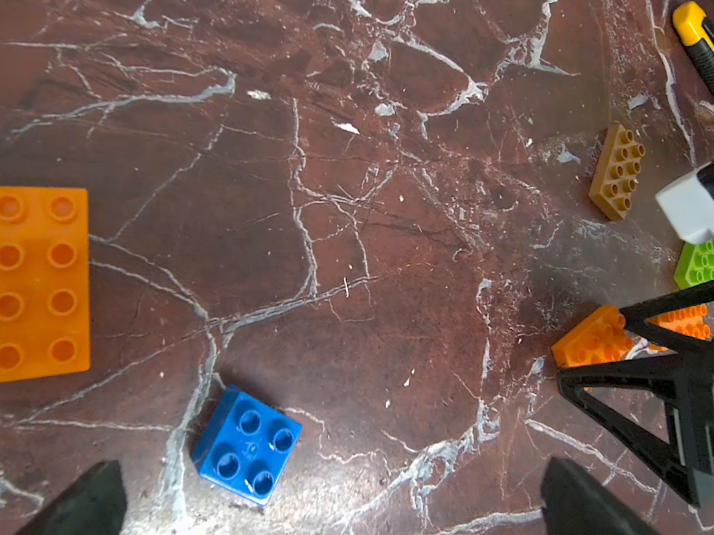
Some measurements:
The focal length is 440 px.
- Edge to edge, how wide is the small blue lego brick near column 244, row 448? Roughly is fine. Write numbers in words.
- Three centimetres
- Who is nearer to the camera, the orange oblong brick near column 598, row 342 or the small blue lego brick near column 244, row 448?
- The small blue lego brick
